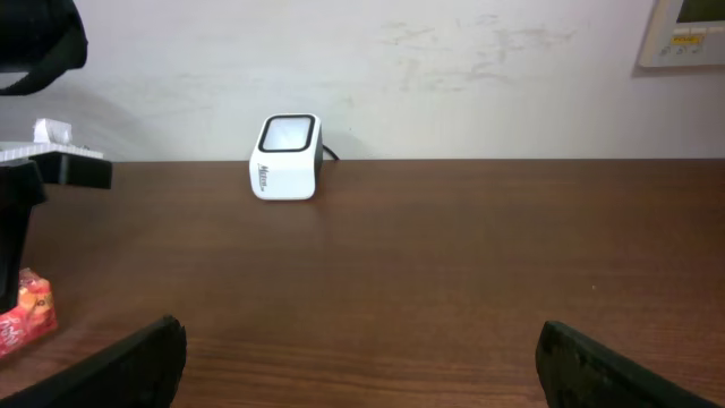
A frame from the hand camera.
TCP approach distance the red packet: 5.7 in
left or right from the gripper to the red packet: Left
